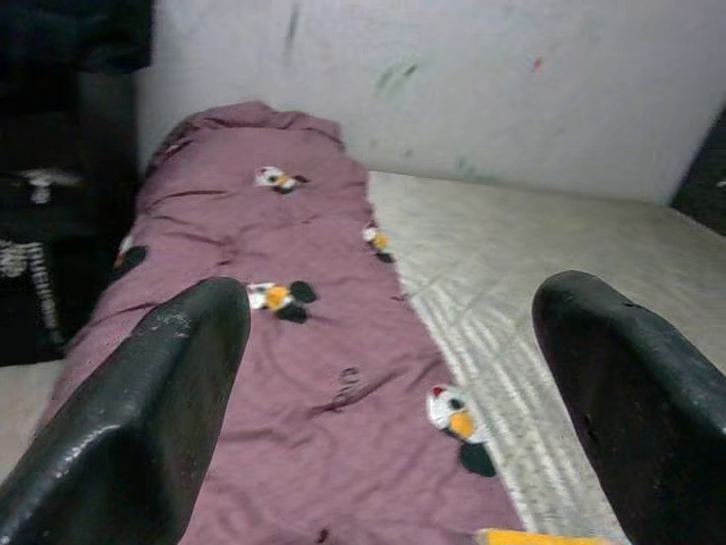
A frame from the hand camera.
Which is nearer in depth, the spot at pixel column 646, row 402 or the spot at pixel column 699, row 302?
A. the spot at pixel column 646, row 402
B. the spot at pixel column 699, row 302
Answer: A.
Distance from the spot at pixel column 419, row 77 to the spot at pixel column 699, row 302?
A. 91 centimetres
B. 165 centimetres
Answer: A.
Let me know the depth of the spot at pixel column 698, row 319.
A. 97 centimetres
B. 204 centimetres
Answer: A.
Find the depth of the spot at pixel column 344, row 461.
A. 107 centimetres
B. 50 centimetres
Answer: B.
